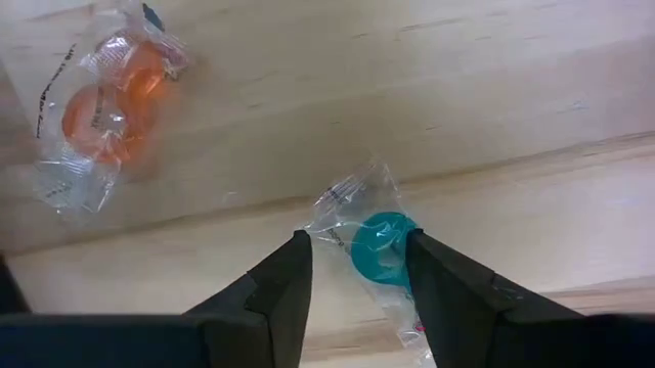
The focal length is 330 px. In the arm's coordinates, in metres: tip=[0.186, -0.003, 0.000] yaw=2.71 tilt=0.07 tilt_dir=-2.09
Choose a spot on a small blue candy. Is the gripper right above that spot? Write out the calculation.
Small blue candy: pixel (381, 250)
Spot straight below the gripper: (360, 243)
Error right in the image ≈ 0.007 m
Error up in the image ≈ -0.002 m
Image right, in the arm's axes = (cos(yaw), sin(yaw)) = (cos(2.71), sin(2.71)) = (-0.908, 0.418)
Image up, in the arm's axes = (-sin(yaw), cos(yaw)) = (-0.418, -0.908)
Move = error right × image right + error up × image up = 0.007 × (-0.908, 0.418) + (-0.002) × (-0.418, -0.908) = (-0.006, 0.005) m
Goal = tip + move = (0.186, -0.003) + (-0.006, 0.005) = (0.180, 0.002) m
Length of the move = √((-0.006)² + 0.005²) = 0.008 m
Lined up (within 0.02 m)? 0.008 < 0.02, so yes
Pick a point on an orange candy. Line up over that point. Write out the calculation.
Orange candy: pixel (102, 112)
Spot straight below the gripper: (360, 243)
Error right in the image ≈ -0.087 m
Error up in the image ≈ 0.043 m
Image right, in the arm's axes = (cos(yaw), sin(yaw)) = (cos(2.71), sin(2.71)) = (-0.908, 0.418)
Image up, in the arm's axes = (-sin(yaw), cos(yaw)) = (-0.418, -0.908)
Move = error right × image right + error up × image up = -0.087 × (-0.908, 0.418) + 0.043 × (-0.418, -0.908) = (0.061, -0.075) m
Goal = tip + move = (0.186, -0.003) + (0.061, -0.075) = (0.247, -0.078) m
Length of the move = √(0.061² + (-0.075)²) = 0.097 m
Lined up before moving (within 0.02 m)? 0.097 ≥ 0.02, so no
